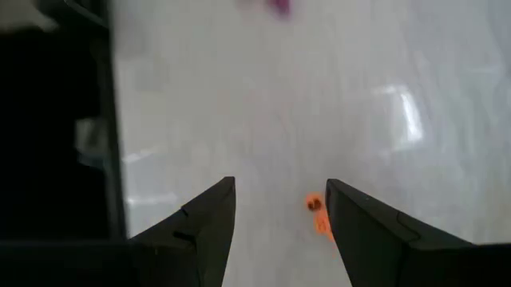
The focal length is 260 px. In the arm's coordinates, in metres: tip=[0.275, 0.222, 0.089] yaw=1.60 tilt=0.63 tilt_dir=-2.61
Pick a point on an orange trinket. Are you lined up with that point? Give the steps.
Orange trinket: at (318, 214)
Where the gripper would land if it went straight down: (306, 190)
Offset right in the image ≈ 0.007 m
Offset up in the image ≈ -0.014 m
Image right, in the arm's axes = (cos(yaw), sin(yaw)) = (cos(1.60), sin(1.60)) = (-0.029, 1.000)
Image up, in the arm's axes = (-sin(yaw), cos(yaw)) = (-1.000, -0.029)
Move = offset right * image right + offset up * image up = 0.007 * (-0.029, 1.000) + (-0.014) * (-1.000, -0.029) = (0.014, 0.007) m
Target = tip + move = (0.275, 0.222) + (0.014, 0.007) = (0.289, 0.229) m
Length of the move = sqrt(0.014^2 + 0.007^2) = 0.016 m
Lined up (within 0.02 m)? 0.016 < 0.02, so yes
